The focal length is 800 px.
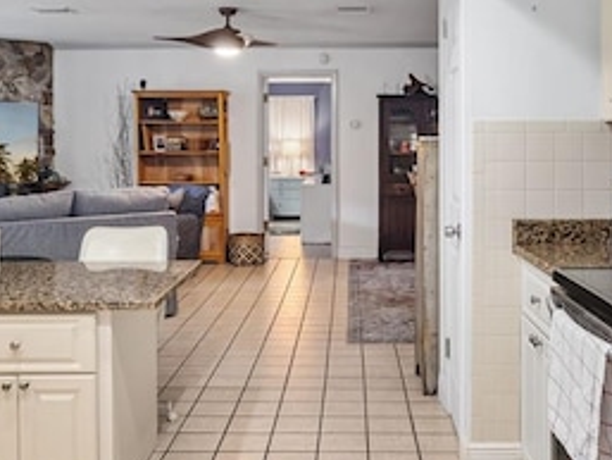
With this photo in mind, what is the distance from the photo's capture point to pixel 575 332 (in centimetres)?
203

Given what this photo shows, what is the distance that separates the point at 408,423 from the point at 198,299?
343 centimetres

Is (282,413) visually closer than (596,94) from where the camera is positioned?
No

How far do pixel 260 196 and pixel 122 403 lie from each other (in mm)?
6670

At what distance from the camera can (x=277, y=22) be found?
7596 mm

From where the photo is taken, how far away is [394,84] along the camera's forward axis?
9.22 meters

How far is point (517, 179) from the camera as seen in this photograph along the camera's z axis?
3223 millimetres

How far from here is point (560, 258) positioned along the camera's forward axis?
9.27 feet

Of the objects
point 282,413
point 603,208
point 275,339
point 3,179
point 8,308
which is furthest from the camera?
point 3,179

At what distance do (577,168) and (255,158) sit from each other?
6.54 meters

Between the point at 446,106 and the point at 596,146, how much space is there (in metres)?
0.83

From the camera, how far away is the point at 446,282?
383 centimetres

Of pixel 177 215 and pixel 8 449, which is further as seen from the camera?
pixel 177 215

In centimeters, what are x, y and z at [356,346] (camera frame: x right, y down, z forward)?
(33, 75, 524)

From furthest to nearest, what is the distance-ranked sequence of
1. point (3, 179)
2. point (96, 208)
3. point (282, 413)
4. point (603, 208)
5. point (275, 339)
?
point (3, 179), point (96, 208), point (275, 339), point (282, 413), point (603, 208)

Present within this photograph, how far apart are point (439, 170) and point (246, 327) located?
2.32 meters

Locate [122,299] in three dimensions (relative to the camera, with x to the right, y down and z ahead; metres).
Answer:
(-0.61, 0.23, 2.73)

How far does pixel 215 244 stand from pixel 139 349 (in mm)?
5995

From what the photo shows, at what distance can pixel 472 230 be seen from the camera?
3.25 meters

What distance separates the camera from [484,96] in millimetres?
3202

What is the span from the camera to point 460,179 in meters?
3.43

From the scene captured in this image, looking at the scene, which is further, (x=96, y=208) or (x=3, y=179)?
(x=3, y=179)

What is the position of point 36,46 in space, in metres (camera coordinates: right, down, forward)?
(-3.09, -2.13, 9.31)
